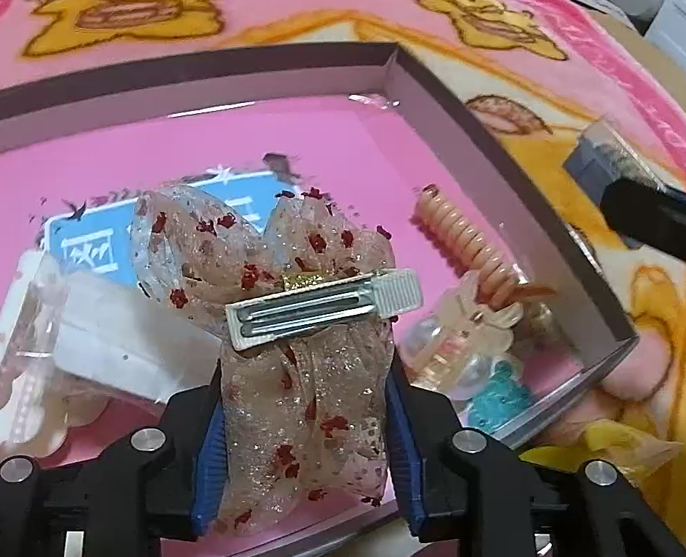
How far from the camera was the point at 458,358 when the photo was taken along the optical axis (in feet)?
0.514

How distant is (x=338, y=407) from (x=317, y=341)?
0.017 metres

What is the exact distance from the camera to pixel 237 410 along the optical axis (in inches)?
3.81

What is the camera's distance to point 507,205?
22.1 cm

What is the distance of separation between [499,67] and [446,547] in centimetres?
37.6

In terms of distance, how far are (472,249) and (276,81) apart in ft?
0.489

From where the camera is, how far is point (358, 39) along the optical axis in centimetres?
32.4

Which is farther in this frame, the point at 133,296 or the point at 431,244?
the point at 431,244

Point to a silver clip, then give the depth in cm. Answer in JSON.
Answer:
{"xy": [324, 307], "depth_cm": 10.2}

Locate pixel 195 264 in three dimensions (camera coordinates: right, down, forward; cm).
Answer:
(-3.6, -0.3, 10.6)

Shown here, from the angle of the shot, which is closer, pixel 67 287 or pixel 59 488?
pixel 59 488

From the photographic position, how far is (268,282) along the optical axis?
0.346 ft

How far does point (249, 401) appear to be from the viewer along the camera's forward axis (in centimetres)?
9.8

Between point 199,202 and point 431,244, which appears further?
point 431,244

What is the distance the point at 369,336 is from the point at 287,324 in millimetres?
20

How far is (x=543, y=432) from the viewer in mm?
175

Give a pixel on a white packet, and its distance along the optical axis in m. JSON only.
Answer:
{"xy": [121, 339], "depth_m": 0.121}

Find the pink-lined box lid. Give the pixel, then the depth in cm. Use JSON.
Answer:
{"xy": [157, 78], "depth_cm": 21.0}

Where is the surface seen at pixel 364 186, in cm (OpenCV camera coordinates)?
(1.1, -4.7, 22.6)

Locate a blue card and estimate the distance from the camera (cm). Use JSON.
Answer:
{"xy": [107, 238], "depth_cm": 17.4}

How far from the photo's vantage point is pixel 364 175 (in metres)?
0.232

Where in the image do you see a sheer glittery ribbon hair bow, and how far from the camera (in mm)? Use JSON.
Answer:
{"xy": [303, 405], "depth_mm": 101}

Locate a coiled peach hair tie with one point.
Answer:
(462, 245)
